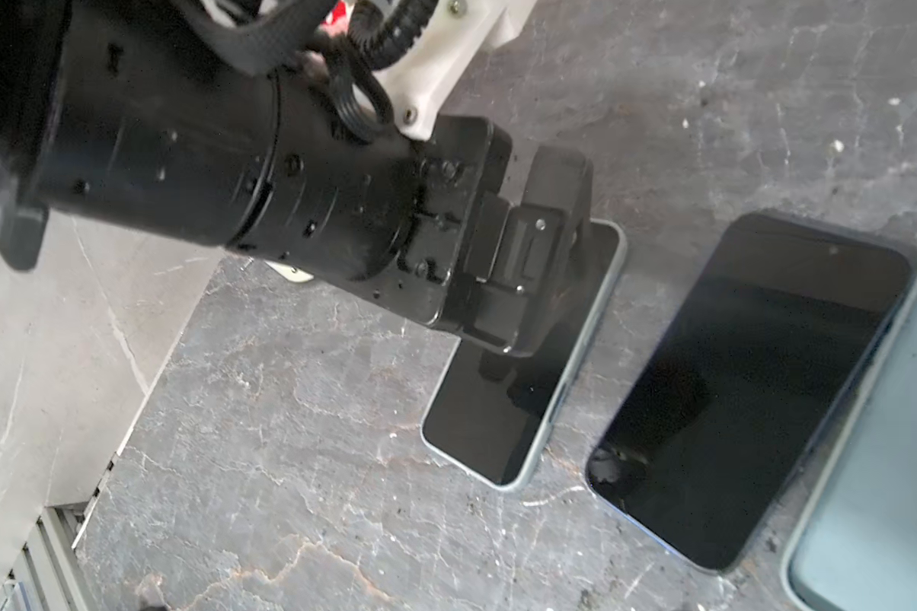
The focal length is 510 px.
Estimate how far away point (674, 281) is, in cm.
26.4
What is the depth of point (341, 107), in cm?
15.1
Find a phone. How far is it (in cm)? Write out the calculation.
Pixel: (780, 319)
Edges: (651, 533), (833, 232)
Span in the image = √((833 − 651)² + (533 − 232)²) = 352 px
True span ≈ 14.7 cm
Depth = focal length × true span / span in the image = 510 × 14.7 / 352 = 21.3 cm
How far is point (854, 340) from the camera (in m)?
0.207
